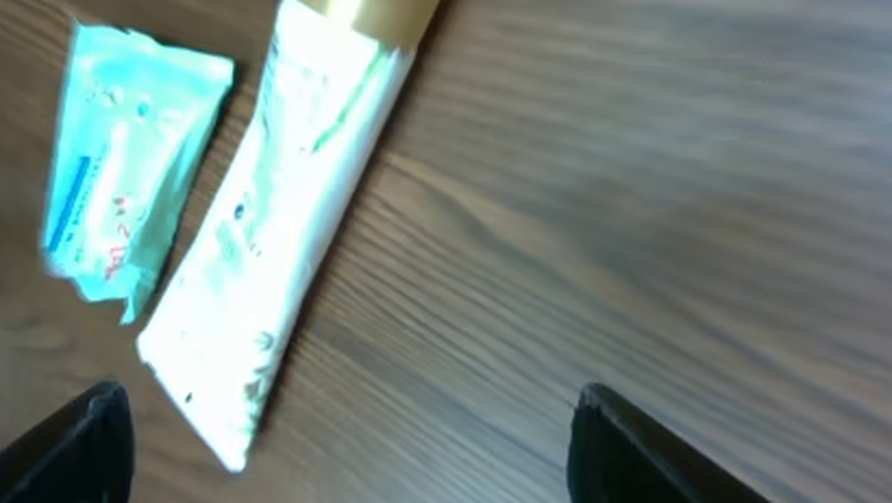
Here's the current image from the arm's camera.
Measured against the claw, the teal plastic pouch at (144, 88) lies left.
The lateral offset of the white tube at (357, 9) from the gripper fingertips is 2 millimeters right.
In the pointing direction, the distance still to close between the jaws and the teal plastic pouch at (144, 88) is 208 millimeters.
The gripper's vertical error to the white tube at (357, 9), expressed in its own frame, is 23 millimeters up.
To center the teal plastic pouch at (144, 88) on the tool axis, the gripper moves 86 millimeters left and 23 millimeters down.
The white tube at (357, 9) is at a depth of 218 millimeters.
